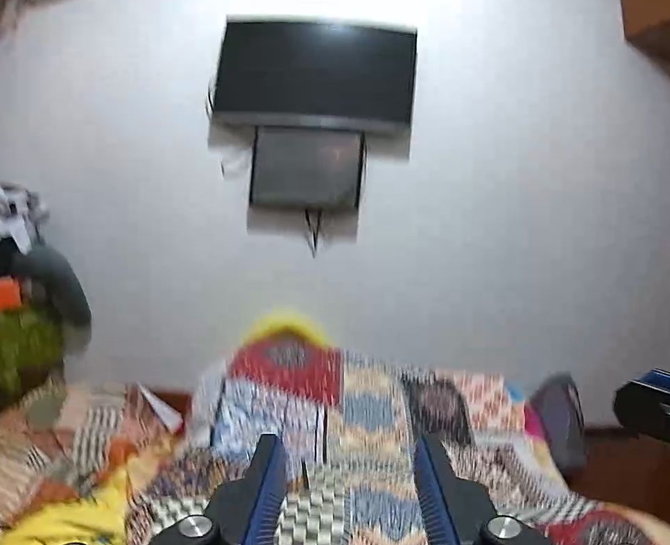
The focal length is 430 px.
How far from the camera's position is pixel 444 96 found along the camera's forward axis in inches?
60.78

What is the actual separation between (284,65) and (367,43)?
31.8cm

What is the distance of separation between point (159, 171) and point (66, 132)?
510mm

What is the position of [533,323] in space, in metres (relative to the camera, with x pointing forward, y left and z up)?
(1.674, -0.848, -0.196)

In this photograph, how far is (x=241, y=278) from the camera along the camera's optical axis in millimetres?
1612

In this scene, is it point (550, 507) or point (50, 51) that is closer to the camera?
point (550, 507)

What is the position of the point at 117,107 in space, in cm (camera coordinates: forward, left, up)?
(149.6, 88.2, 70.6)

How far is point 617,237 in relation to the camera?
163.0cm

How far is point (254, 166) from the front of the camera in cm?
149.2

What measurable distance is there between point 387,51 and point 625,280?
1.447 metres

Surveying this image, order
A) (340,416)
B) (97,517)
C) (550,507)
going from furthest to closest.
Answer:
(340,416)
(550,507)
(97,517)

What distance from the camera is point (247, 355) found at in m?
0.904

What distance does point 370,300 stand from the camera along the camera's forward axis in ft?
5.388

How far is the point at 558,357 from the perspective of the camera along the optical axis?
67.00 inches

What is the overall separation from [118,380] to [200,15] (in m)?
1.576

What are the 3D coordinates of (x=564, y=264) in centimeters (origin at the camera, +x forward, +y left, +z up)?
(164.1, -97.4, 6.1)

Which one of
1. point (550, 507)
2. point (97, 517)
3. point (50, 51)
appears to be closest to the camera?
point (97, 517)

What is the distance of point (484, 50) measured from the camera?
1521 mm

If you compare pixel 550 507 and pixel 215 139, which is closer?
pixel 550 507

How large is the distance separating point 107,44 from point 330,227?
1.283 meters

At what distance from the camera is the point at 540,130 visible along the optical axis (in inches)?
61.74

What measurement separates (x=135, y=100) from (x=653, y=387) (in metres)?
1.820

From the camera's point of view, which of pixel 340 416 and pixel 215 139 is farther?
pixel 215 139
